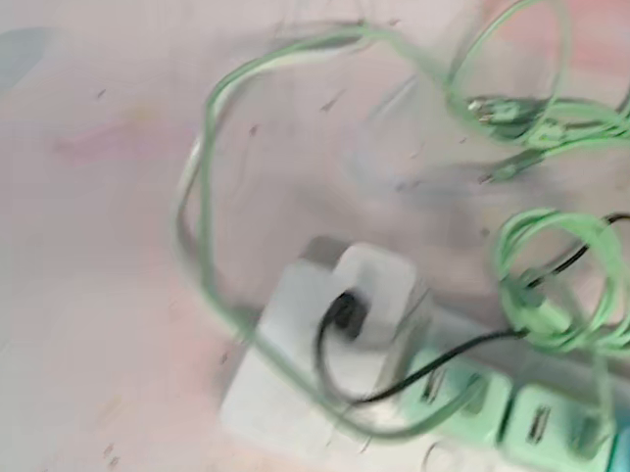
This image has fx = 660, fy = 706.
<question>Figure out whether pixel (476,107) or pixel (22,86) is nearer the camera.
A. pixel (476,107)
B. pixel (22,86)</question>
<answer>A.</answer>
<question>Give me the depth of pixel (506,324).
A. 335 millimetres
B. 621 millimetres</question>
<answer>A.</answer>
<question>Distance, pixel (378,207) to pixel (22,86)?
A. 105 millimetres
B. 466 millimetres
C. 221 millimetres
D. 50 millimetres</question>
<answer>C.</answer>
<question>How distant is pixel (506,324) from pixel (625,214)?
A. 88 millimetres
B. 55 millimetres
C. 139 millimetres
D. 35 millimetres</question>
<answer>A.</answer>
